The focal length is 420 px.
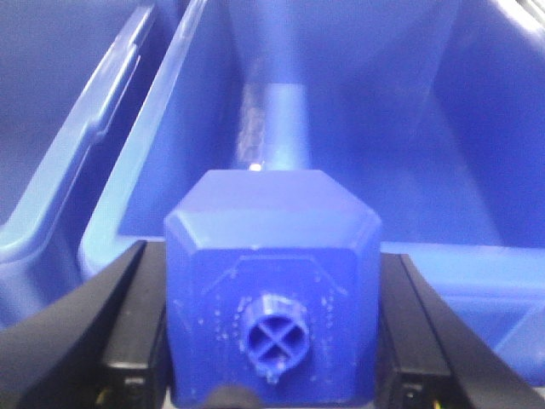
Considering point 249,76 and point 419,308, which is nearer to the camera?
point 419,308

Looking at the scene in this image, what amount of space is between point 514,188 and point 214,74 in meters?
0.34

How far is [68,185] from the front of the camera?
0.869 ft

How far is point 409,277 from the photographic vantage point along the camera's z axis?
0.325ft

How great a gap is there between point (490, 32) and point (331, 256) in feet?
1.66

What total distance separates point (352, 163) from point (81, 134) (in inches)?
12.98

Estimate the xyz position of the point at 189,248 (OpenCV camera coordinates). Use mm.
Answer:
(-14, 11, 76)

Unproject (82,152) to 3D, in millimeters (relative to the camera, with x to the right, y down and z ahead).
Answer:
(-123, -22, 283)

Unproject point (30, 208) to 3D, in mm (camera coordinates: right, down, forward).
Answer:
(-133, 13, 240)

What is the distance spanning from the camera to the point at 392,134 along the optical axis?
560 mm

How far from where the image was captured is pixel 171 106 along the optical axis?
12.70 inches

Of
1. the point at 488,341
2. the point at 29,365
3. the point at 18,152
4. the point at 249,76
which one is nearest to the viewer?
the point at 29,365

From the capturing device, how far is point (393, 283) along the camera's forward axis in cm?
9.7

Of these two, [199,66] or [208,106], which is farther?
[208,106]

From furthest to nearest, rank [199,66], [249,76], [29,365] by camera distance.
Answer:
[249,76]
[199,66]
[29,365]

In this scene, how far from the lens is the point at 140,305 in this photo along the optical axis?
0.295 ft

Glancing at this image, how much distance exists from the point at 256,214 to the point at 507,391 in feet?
0.16

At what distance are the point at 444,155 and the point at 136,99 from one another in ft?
1.22

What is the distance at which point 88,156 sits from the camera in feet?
0.96

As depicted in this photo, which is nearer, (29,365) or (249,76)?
(29,365)

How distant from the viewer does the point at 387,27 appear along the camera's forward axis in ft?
1.92

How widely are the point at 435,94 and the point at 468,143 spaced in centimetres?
13.5

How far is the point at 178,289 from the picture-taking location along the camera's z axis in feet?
0.26
